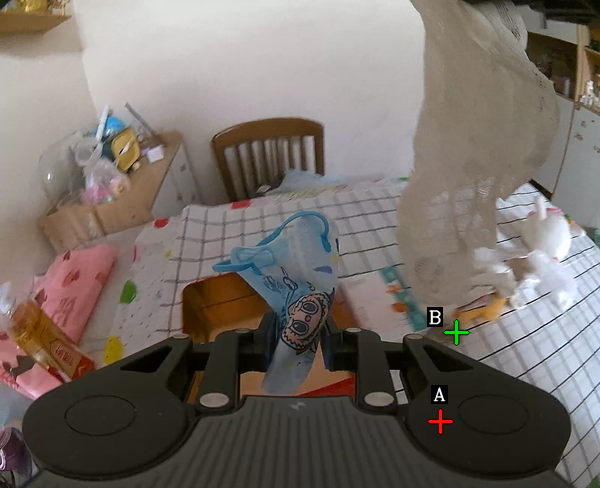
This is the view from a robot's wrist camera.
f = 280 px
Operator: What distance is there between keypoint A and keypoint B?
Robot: about 13in
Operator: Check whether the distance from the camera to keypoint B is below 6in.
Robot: no
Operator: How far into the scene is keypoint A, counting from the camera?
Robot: about 2in
